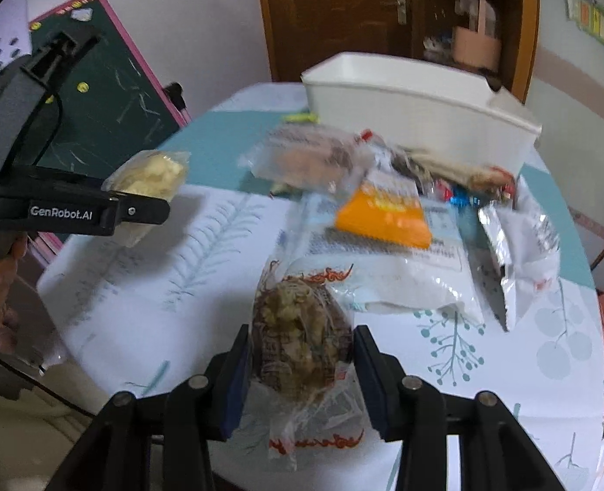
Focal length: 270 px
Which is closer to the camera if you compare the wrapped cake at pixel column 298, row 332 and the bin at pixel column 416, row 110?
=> The wrapped cake is nearer.
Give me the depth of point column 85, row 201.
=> Roughly 104mm.
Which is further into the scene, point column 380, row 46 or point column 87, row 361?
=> Point column 380, row 46, by depth.
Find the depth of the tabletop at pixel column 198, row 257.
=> Around 225mm.
